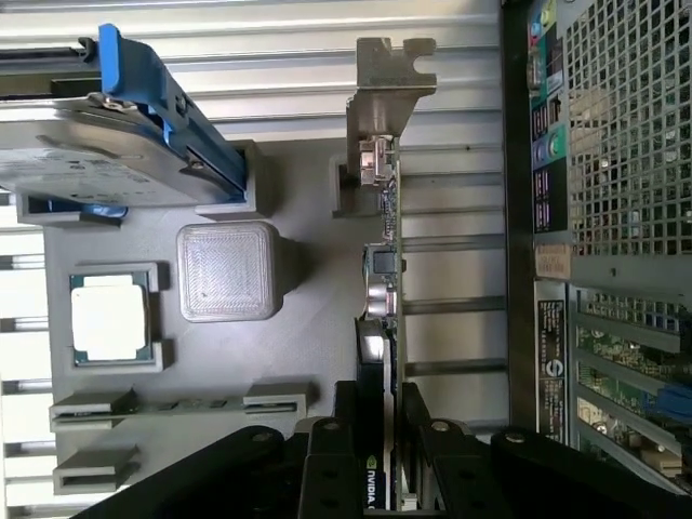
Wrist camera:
How far off is the point at (239,198) from whoever took this picture?
a: 0.50 meters
b: 1.09 meters
c: 0.23 meters
-> c
Need the closer of the gpu located at (386,261) and the processor chip located at (109,318) to the camera.
a: the gpu
b: the processor chip
-> a
What is the direct line distance between the processor chip located at (109,318) and the grey holder tray located at (315,336)?
a: 0.12 meters
b: 0.20 meters
-> a
Which object has the greater depth, the hard drive located at (98,151) or the grey holder tray located at (315,336)?
a: the grey holder tray
b: the hard drive
-> a
how far is the hard drive located at (98,151) from the gpu located at (386,261) in real life
a: 0.06 meters
b: 0.11 meters
-> b
quick q: the point at (225,393) under 0.4 meters from the cam?
a: Yes
b: No
-> a
Measure the straight-line distance from the point at (424,165) to the point at (649,347).
a: 0.11 meters
b: 0.22 meters
c: 0.08 meters
d: 0.15 meters
-> d
